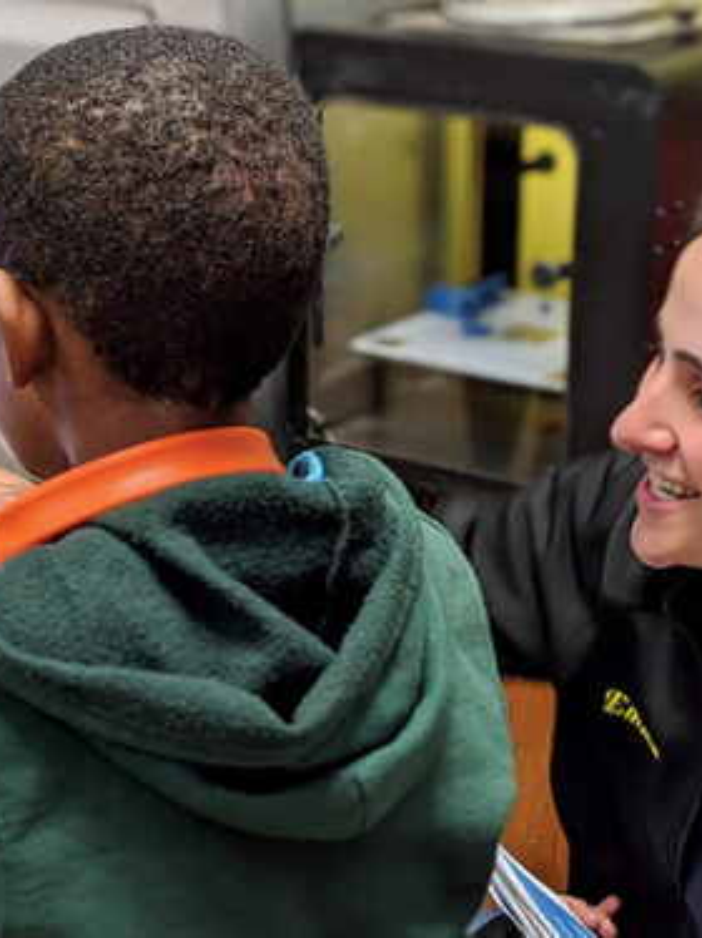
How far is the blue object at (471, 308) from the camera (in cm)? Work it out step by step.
Edge pixels: (425, 298), (502, 298)
Real size ≈ 9.2 cm
Size in pixels = 502 - 425 = 77 px
Focal length ≈ 1880 px
Depth = focal length * real size / size in pixels = 1880 * 9.2 / 77 = 224.6 cm
